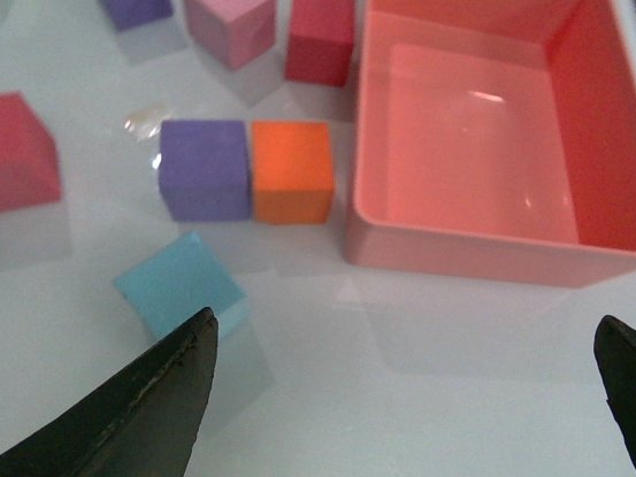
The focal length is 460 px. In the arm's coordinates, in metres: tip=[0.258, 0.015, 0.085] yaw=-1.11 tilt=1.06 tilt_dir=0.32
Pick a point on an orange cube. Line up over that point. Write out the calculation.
Orange cube: at (293, 170)
Where the gripper would land: (287, 434)
Error right in the image ≈ -0.019 m
Error up in the image ≈ 0.165 m
Image right, in the arm's axes = (cos(yaw), sin(yaw)) = (cos(-1.11), sin(-1.11)) = (0.445, -0.896)
Image up, in the arm's axes = (-sin(yaw), cos(yaw)) = (0.896, 0.445)
Move = error right × image right + error up × image up = -0.019 × (0.445, -0.896) + 0.165 × (0.896, 0.445) = (0.139, 0.090) m
New position = tip + move = (0.258, 0.015) + (0.139, 0.090) = (0.397, 0.105) m
Length of the move = √(0.139² + 0.090²) = 0.166 m
Lined up before moving (within 0.02 m)? 0.166 ≥ 0.02, so no
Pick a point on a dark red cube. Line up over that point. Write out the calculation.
Dark red cube: at (320, 38)
Where the gripper would land: (287, 434)
Error right in the image ≈ -0.009 m (as if seen from straight overhead; perspective puts the point's pixel right of the landing spot)
Error up in the image ≈ 0.303 m
Image right, in the arm's axes = (cos(yaw), sin(yaw)) = (cos(-1.11), sin(-1.11)) = (0.445, -0.896)
Image up, in the arm's axes = (-sin(yaw), cos(yaw)) = (0.896, 0.445)
Move = error right × image right + error up × image up = -0.009 × (0.445, -0.896) + 0.303 × (0.896, 0.445) = (0.267, 0.143) m
New position = tip + move = (0.258, 0.015) + (0.267, 0.143) = (0.525, 0.158) m
Length of the move = √(0.267² + 0.143²) = 0.303 m
Lined up before moving (within 0.02 m)? 0.303 ≥ 0.02, so no
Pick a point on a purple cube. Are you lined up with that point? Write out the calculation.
Purple cube: at (205, 169)
Where the gripper would land: (287, 434)
Error right in the image ≈ -0.076 m
Error up in the image ≈ 0.154 m
Image right, in the arm's axes = (cos(yaw), sin(yaw)) = (cos(-1.11), sin(-1.11)) = (0.445, -0.896)
Image up, in the arm's axes = (-sin(yaw), cos(yaw)) = (0.896, 0.445)
Move = error right × image right + error up × image up = -0.076 × (0.445, -0.896) + 0.154 × (0.896, 0.445) = (0.104, 0.137) m
New position = tip + move = (0.258, 0.015) + (0.104, 0.137) = (0.362, 0.152) m
Length of the move = √(0.104² + 0.137²) = 0.172 m
Lined up (within 0.02 m)? 0.172 ≥ 0.02, so no
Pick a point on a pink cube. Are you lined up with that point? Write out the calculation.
Pink cube: at (228, 13)
Where the gripper would land: (287, 434)
Error right in the image ≈ -0.088 m
Error up in the image ≈ 0.314 m
Image right, in the arm's axes = (cos(yaw), sin(yaw)) = (cos(-1.11), sin(-1.11)) = (0.445, -0.896)
Image up, in the arm's axes = (-sin(yaw), cos(yaw)) = (0.896, 0.445)
Move = error right × image right + error up × image up = -0.088 × (0.445, -0.896) + 0.314 × (0.896, 0.445) = (0.242, 0.219) m
New position = tip + move = (0.258, 0.015) + (0.242, 0.219) = (0.500, 0.234) m
Length of the move = √(0.242² + 0.219²) = 0.326 m
Lined up (within 0.02 m)? 0.326 ≥ 0.02, so no
